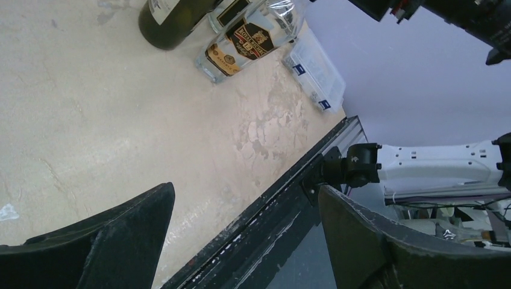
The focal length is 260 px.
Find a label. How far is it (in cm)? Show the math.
Position in the image: (222, 60)
Opposite edges: (209, 48), (236, 72)
Size in the image = sqrt((236 - 209)^2 + (72 - 48)^2) = 36 px
True size: about 5.9 cm
Depth = focal length * true size / size in the image = 260 * 5.9 / 36 = 42.6 cm
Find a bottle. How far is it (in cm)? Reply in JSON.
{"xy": [169, 18], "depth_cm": 35.8}
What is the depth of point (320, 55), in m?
0.705
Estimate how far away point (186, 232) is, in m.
0.395
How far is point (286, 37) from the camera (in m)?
0.358
